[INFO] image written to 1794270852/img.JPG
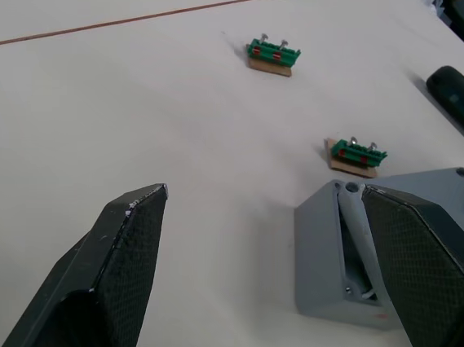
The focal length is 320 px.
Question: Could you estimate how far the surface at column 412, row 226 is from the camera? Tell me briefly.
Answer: I'd say 0.074 m.

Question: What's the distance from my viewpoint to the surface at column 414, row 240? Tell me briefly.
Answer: It's 0.073 m away.

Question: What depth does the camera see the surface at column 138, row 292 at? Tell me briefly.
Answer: The surface at column 138, row 292 sits about 0.075 m away.

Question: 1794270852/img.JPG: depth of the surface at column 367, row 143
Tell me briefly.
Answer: Close to 0.292 m.

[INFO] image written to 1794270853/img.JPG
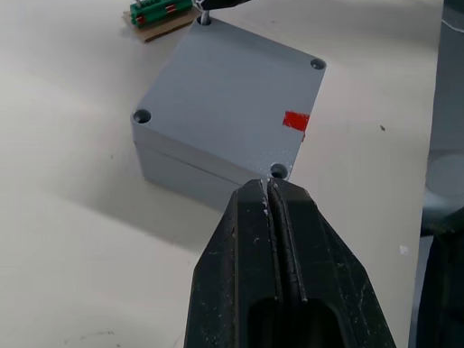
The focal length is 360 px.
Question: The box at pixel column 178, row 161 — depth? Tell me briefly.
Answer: Approximately 0.162 m.

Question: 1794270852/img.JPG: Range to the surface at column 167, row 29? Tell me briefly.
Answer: Roughly 0.259 m from the viewpoint.

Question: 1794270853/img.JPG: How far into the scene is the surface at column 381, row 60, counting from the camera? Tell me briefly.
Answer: Close to 0.264 m.

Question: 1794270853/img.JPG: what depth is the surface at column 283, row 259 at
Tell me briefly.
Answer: The depth is 0.066 m.

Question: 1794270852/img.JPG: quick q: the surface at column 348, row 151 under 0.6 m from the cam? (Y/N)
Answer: Y

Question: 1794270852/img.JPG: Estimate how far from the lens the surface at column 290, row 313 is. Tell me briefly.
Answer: Close to 0.181 m.

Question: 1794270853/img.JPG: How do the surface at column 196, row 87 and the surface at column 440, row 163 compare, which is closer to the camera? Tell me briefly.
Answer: The surface at column 196, row 87 is closer to the camera.

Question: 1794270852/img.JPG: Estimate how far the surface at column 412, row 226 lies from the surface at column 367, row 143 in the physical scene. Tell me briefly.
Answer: Around 0.236 m.

